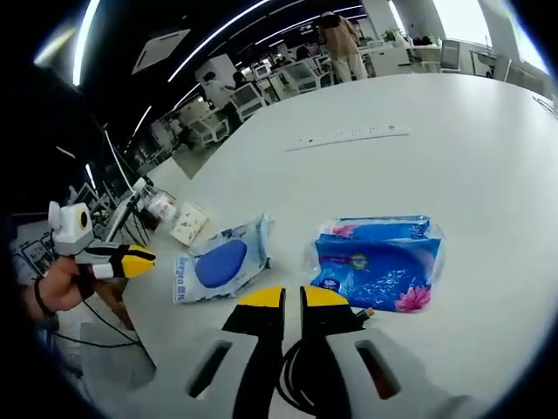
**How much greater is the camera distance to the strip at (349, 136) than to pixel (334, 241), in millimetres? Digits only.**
189

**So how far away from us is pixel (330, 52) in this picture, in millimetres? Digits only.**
1795

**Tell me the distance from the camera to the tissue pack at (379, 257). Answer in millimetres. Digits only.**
164

